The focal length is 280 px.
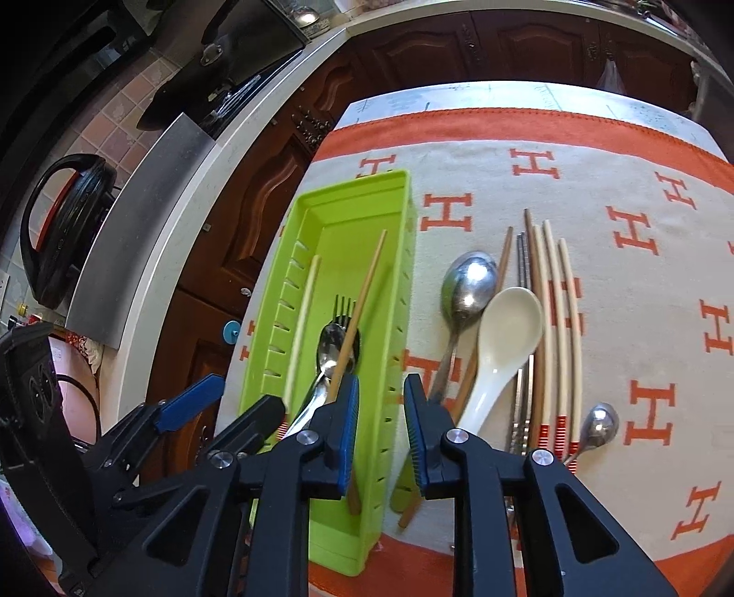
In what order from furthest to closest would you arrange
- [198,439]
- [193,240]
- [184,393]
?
[198,439] > [193,240] > [184,393]

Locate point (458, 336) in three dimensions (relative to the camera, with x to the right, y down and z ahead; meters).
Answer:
(0.055, 0.015, 0.193)

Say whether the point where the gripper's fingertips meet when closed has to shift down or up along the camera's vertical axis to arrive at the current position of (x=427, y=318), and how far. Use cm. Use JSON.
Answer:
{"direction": "up", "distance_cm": 3.4}

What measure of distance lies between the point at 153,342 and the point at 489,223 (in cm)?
38.3

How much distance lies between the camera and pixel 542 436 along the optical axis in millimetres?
146

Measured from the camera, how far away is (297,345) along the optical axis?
241mm

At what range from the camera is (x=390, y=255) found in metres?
0.240

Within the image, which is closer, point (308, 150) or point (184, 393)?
point (184, 393)

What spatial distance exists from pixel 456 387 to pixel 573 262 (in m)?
0.132

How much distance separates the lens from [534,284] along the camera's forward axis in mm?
182

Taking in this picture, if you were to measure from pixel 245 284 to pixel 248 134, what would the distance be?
24.4cm

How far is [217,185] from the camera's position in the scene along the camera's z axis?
312 millimetres

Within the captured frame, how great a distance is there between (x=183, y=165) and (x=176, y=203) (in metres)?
0.062

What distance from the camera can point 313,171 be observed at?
0.342m

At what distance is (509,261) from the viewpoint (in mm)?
198

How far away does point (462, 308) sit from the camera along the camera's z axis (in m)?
0.189

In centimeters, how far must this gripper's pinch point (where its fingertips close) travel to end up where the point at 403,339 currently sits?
7.3

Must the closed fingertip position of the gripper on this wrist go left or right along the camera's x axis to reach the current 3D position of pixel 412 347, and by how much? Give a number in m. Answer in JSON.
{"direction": "right", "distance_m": 0.023}

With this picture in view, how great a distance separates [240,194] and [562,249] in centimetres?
43.0

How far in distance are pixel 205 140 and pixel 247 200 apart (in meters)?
0.136

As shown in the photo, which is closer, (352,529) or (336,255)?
(352,529)

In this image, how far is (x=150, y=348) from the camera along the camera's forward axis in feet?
0.829

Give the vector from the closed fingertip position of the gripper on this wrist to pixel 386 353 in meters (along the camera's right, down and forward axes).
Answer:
(0.003, -0.014, 0.031)

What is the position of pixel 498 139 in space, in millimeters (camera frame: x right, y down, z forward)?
(129, -190, 242)

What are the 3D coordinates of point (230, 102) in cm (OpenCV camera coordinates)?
(-34.3, -48.9, 43.9)

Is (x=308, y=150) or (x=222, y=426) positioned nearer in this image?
(x=222, y=426)

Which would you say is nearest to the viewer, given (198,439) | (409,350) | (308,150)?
(409,350)
